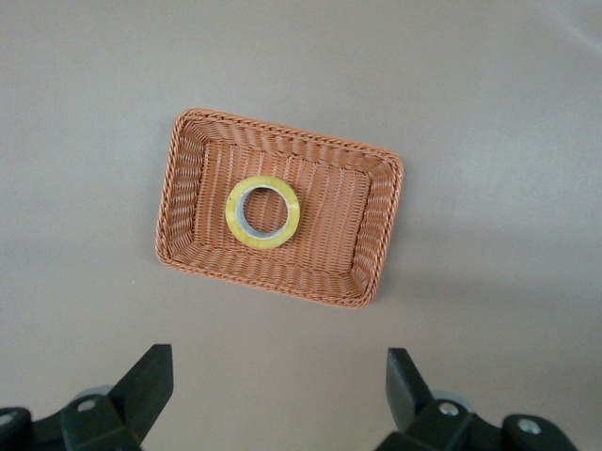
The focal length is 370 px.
Checking: how far is the brown basket @ [345, 182] from my camera right now? Round it. Tell me briefly.
59 centimeters from the camera.
What distance separates the tape @ [258, 240] from the camera? Round it. Tell me briefly.
I'd estimate 56 centimeters.
Along whichever side is longest, how long is the brown basket @ [345, 182]? Round it. Tell me briefly.
That's around 34 centimeters.
How wide does the hand have to open to take the tape @ [258, 240]? Round it. Tell me briefly.
Maybe 11 centimeters.
